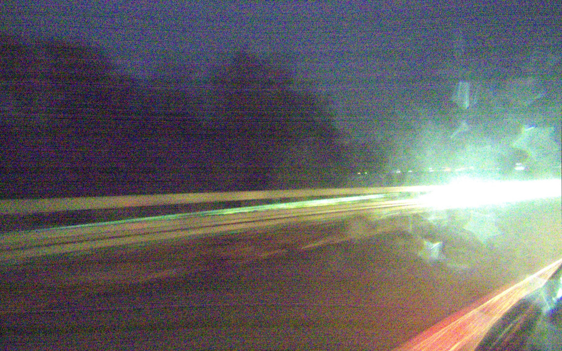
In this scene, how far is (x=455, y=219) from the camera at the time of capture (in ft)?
31.0

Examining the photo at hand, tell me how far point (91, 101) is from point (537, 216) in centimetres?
3825

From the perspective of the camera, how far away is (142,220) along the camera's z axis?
750 inches

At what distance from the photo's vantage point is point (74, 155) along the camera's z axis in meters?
32.9

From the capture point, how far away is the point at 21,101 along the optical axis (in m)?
26.8

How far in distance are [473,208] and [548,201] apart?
26.8ft

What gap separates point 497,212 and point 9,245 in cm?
2406

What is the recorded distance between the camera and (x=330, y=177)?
41163 mm

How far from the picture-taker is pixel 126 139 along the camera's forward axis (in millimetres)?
40045

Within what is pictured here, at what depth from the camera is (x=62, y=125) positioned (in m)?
24.3

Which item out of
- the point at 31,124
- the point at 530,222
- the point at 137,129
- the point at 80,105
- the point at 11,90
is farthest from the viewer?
the point at 137,129

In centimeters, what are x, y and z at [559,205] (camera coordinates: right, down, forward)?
(1345, 153, 1385)

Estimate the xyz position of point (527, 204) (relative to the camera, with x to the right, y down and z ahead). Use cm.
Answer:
(1201, 149, 1395)

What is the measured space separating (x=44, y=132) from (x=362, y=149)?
33.6m

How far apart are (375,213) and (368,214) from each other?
238 mm

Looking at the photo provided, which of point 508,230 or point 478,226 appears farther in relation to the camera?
point 478,226

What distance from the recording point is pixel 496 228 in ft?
27.0

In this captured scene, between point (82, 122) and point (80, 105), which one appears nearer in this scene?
point (82, 122)

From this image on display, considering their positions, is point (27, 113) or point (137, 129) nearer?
point (27, 113)

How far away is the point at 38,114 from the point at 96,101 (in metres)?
7.50

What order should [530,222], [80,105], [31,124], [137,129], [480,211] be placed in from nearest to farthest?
[530,222]
[480,211]
[31,124]
[80,105]
[137,129]

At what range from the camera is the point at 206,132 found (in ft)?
142

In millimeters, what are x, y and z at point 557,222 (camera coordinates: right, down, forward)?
(8685, 1511, 9012)
